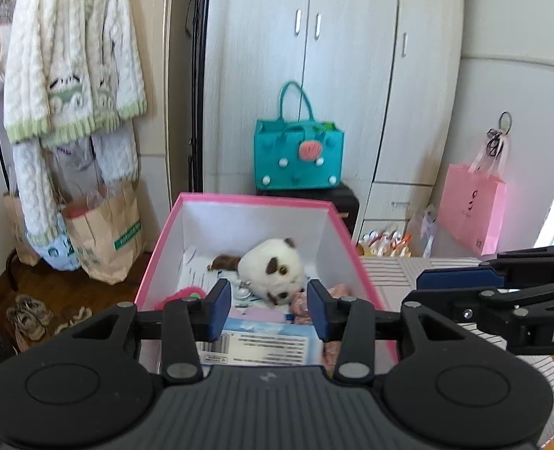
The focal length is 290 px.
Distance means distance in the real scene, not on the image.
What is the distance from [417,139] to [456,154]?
0.628 feet

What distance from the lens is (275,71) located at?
89.7cm

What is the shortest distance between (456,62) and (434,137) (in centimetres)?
35.6

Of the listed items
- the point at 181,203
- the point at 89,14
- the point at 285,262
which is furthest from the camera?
the point at 89,14

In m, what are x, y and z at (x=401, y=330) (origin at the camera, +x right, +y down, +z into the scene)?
(0.041, 0.034, 0.085)

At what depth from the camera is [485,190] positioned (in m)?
0.790

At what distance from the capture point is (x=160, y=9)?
79.1 centimetres

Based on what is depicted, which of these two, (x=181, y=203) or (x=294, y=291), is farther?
(x=181, y=203)

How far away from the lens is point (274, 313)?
0.993 ft

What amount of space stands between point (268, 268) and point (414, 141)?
3.452 feet

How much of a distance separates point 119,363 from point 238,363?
185 millimetres

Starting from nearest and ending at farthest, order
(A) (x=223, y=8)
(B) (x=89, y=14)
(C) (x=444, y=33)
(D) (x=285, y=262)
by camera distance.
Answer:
(D) (x=285, y=262)
(B) (x=89, y=14)
(A) (x=223, y=8)
(C) (x=444, y=33)

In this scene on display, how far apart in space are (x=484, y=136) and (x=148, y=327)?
47.11 inches

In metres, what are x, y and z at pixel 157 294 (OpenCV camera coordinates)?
(-0.110, 0.065, 0.250)

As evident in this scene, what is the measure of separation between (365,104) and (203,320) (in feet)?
3.516

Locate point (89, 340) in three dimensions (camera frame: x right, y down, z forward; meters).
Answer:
(-0.048, 0.030, 0.060)

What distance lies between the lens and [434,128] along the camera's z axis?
1063mm

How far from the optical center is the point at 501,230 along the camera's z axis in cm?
77.3

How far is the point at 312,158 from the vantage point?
2.887 ft

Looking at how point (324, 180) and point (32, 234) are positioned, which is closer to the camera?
point (32, 234)

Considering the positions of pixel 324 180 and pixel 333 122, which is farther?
pixel 333 122

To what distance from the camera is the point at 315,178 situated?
93.4 centimetres

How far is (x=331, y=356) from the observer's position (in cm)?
23.4
